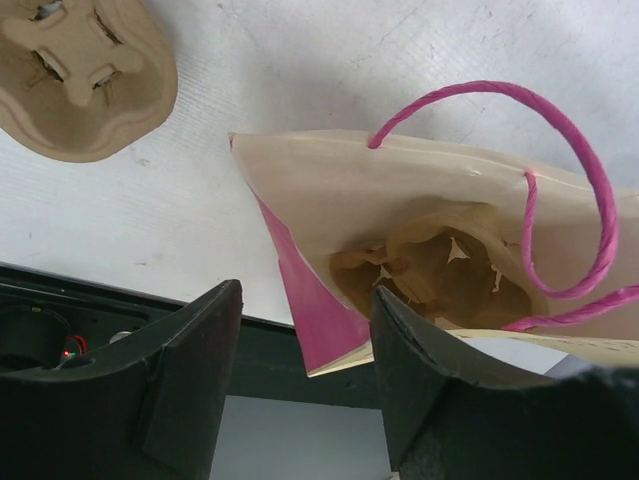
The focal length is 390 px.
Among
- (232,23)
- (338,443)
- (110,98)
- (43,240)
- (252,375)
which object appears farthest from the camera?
(338,443)

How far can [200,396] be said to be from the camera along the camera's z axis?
0.103 m

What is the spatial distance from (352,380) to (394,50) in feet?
1.530

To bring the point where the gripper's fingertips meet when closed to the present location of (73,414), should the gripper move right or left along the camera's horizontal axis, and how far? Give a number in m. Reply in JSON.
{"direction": "left", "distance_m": 0.027}

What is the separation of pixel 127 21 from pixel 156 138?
109mm

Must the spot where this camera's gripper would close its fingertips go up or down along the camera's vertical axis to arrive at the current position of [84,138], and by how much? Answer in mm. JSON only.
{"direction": "up", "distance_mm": 83}

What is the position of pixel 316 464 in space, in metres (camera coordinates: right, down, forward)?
(-0.002, 0.357, 0.634)

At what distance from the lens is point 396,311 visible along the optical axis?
0.361 feet

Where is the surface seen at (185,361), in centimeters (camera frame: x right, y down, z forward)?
(-3.1, 2.7, 9.1)

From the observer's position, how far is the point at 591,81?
1.238 feet

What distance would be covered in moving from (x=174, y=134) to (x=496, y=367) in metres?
0.295

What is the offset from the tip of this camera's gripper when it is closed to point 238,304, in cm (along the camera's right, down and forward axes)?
(-2.5, 0.6, -0.1)

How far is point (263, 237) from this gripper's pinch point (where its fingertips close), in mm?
247

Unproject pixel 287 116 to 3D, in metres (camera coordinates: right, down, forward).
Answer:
(-0.025, -0.104, 0.320)

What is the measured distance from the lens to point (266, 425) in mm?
597

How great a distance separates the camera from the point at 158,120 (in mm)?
239

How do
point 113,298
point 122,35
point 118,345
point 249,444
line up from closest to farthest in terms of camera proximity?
point 118,345 < point 122,35 < point 113,298 < point 249,444

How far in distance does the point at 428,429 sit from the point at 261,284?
0.367m

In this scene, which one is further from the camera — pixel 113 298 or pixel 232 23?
pixel 113 298

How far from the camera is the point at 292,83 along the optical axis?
0.305 meters

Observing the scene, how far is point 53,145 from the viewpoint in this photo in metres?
0.232

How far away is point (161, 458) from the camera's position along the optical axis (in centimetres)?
7.9

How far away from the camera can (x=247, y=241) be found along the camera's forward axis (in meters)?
0.388

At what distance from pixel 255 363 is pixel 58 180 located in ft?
1.024

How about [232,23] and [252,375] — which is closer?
[232,23]

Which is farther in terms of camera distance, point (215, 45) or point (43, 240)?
point (43, 240)

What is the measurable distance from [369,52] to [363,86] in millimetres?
26
